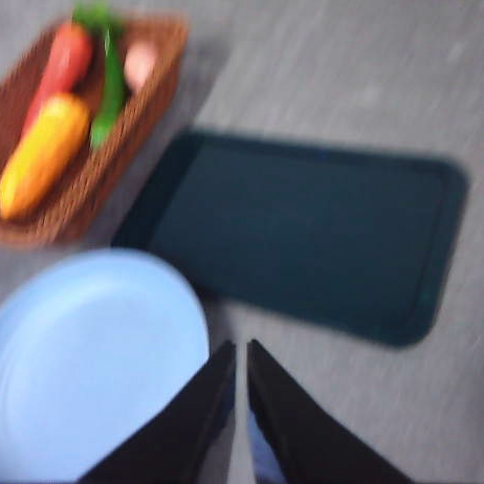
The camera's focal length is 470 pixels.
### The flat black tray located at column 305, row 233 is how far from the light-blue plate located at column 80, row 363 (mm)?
204 mm

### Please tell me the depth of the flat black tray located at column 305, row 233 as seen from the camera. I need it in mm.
375 mm

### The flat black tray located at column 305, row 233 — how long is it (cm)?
27.4 cm

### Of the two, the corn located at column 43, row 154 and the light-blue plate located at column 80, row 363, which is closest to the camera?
the light-blue plate

